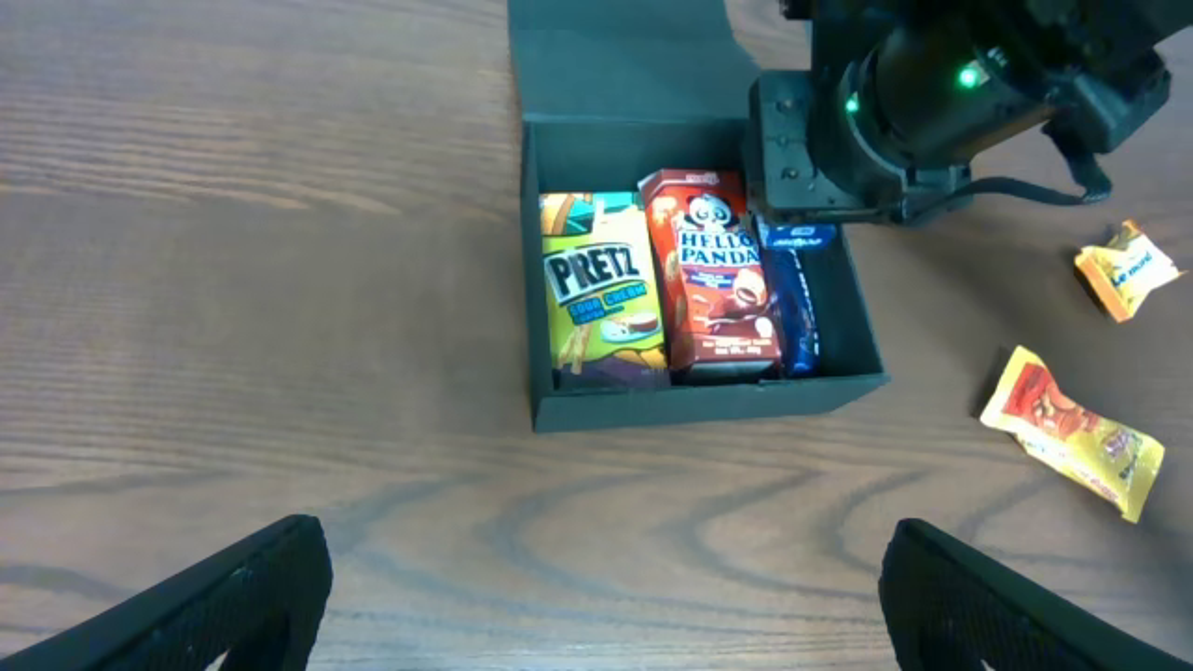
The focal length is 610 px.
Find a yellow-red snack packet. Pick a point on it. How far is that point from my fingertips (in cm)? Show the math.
Where the fingertips would meet: pixel (595, 550), depth ≈ 9.5 cm
Yellow-red snack packet: pixel (1076, 433), depth ≈ 41.3 cm
Forward = object depth - fingertip depth = 41.3 - 9.5 = 31.8 cm
Right of the fingertips ≈ 32.9 cm
Down from the fingertips ≈ 3.3 cm
Distance = √(forward² + right² + down²) = √(31.8² + 32.9² + 3.3²) = 45.9 cm
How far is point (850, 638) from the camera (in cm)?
36.5
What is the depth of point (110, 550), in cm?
32.4
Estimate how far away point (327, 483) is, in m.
0.353
